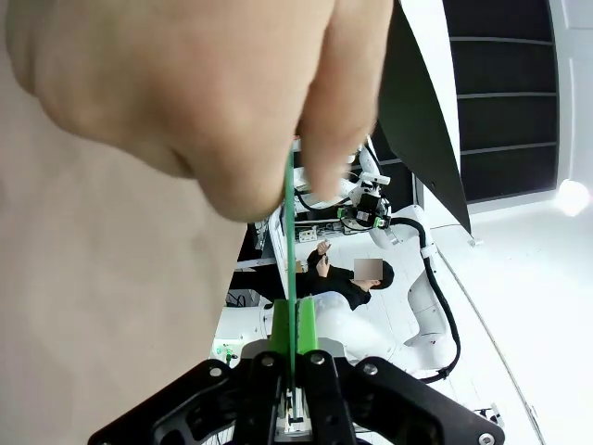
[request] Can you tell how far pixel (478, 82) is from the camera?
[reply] 390.3 cm.
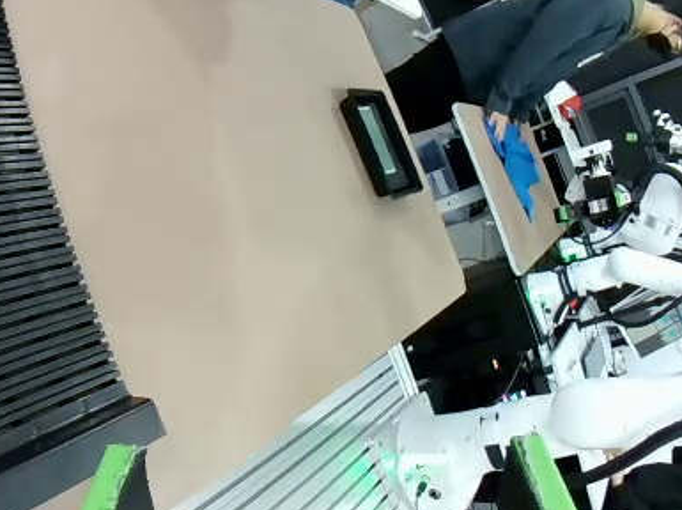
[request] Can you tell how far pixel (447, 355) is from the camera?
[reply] 235.6 cm.
